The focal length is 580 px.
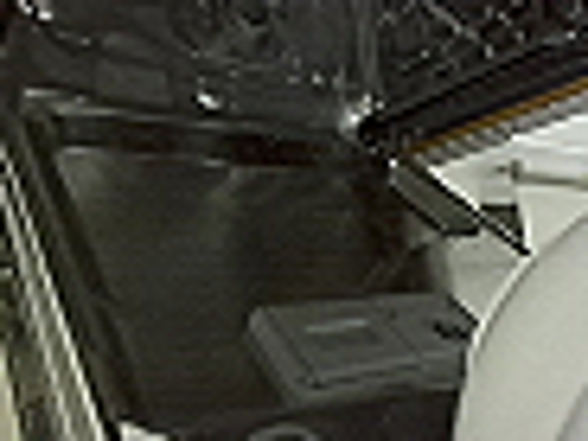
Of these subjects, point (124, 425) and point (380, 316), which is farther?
point (380, 316)

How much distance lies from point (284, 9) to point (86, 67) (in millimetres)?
359

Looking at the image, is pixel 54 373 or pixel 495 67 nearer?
pixel 54 373

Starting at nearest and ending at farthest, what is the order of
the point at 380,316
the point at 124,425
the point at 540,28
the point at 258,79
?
the point at 124,425 → the point at 380,316 → the point at 540,28 → the point at 258,79

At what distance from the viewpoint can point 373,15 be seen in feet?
3.283

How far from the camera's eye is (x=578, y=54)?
2.275 ft

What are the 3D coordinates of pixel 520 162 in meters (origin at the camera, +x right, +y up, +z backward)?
(0.383, 0.098, -0.944)

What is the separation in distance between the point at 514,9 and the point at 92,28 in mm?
565

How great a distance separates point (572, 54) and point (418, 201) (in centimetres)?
28.4

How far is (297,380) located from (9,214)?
31.7 centimetres

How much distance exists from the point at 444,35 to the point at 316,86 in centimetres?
23.1

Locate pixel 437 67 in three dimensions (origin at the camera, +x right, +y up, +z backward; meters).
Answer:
(0.224, 0.239, -0.886)

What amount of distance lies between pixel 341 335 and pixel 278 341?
0.053 meters

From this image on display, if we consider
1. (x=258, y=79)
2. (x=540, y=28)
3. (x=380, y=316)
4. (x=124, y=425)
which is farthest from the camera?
(x=258, y=79)

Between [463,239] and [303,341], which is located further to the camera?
[463,239]

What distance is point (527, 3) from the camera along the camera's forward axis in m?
0.744

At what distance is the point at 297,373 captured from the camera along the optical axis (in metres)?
0.414

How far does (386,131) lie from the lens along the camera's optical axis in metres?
0.991

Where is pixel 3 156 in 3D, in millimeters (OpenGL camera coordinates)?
(-286, 63, -619)

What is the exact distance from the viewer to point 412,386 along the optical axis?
0.430 meters

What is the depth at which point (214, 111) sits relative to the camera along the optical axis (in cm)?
87.7

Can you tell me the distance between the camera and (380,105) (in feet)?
3.264

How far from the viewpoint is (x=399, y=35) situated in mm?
953
